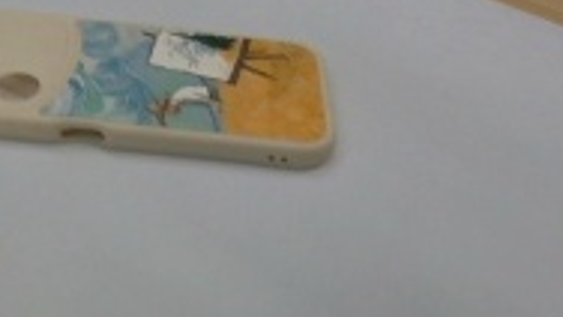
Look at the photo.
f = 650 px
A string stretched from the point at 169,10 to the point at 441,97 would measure 14.4 cm.
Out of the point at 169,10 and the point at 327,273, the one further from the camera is the point at 169,10.
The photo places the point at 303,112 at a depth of 26.6 cm.
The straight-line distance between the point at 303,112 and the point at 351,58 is 7.2 cm.
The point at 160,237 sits 22.0 cm from the camera.
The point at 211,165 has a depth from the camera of 25.1 cm.
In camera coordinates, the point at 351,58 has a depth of 32.6 cm.
